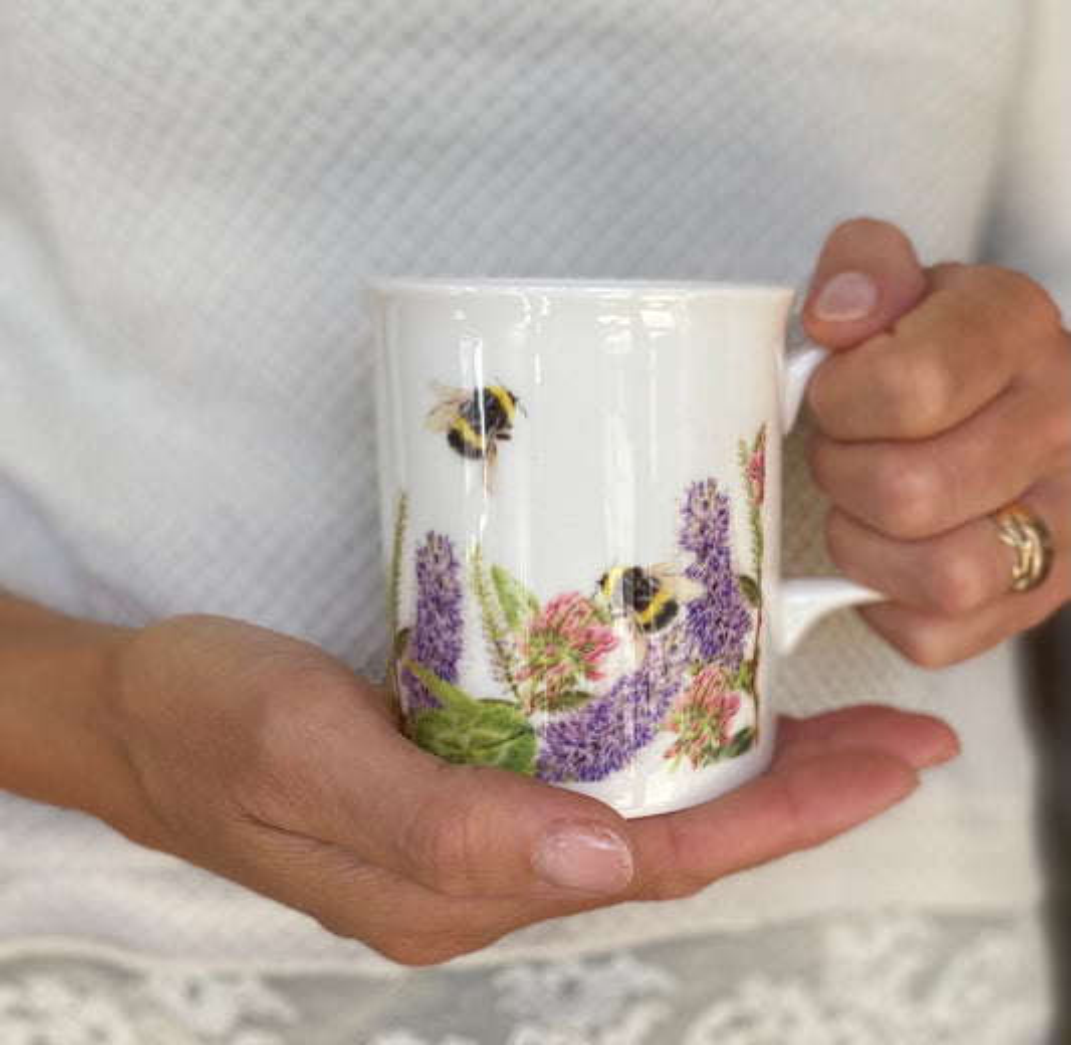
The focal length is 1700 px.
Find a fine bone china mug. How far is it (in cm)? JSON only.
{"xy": [589, 529], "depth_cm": 29.1}
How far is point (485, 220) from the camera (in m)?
0.359
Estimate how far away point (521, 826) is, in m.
0.273
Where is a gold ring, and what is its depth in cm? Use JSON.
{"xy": [1025, 545], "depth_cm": 33.7}
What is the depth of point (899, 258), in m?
0.323
